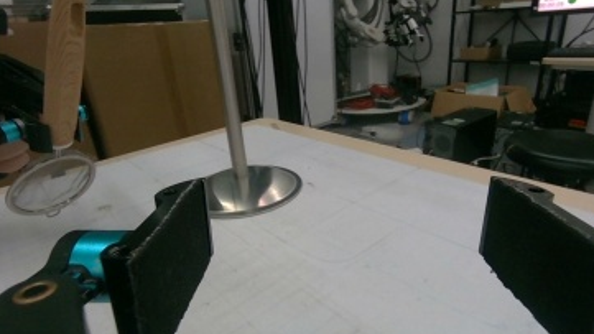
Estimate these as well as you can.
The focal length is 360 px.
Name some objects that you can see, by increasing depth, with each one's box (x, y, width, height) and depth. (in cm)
1. black computer tower: [429, 107, 68, 56]; 169.7 cm
2. brown cardboard box: [84, 21, 140, 135]; 181.9 cm
3. brown cardboard box: [431, 82, 105, 36]; 268.4 cm
4. brown cardboard box: [459, 46, 43, 15]; 294.7 cm

